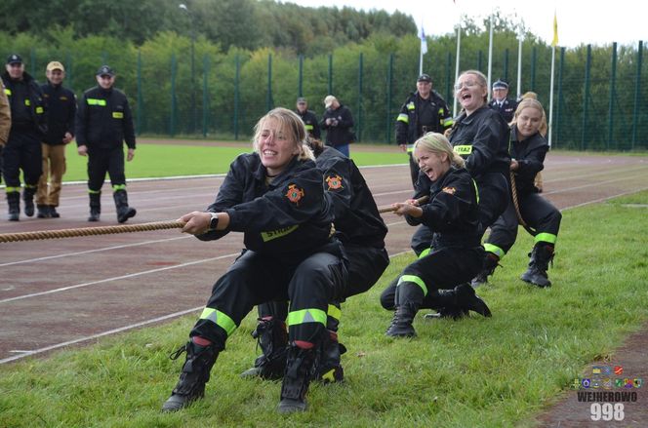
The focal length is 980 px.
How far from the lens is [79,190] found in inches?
768

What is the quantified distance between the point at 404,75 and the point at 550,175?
23871 mm

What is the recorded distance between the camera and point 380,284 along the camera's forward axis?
28.2ft

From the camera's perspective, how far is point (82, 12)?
2958 inches

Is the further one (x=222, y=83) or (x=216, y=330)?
(x=222, y=83)

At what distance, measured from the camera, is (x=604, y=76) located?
142 feet

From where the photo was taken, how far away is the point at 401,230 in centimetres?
1323

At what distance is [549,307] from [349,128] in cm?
1641

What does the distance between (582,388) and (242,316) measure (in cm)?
179

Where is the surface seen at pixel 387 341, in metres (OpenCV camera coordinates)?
(0.42, 0.83, 6.37)

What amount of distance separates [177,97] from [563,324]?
4938 cm

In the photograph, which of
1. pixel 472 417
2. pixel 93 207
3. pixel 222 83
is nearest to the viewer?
pixel 472 417

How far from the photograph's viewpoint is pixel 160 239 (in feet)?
40.3

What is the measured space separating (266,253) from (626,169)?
1029 inches

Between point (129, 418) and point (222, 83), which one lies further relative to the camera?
point (222, 83)

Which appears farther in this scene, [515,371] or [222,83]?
[222,83]

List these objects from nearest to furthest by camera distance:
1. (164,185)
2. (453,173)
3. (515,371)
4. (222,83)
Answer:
(515,371) → (453,173) → (164,185) → (222,83)

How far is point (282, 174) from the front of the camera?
528cm

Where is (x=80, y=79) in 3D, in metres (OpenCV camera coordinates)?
(-14.20, -7.85, 57.09)

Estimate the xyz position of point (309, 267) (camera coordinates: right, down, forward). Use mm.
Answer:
(-74, 281, 5125)

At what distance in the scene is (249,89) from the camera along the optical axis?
5306 cm

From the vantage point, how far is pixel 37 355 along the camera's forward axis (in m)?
6.07

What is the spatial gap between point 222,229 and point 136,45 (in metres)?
74.5
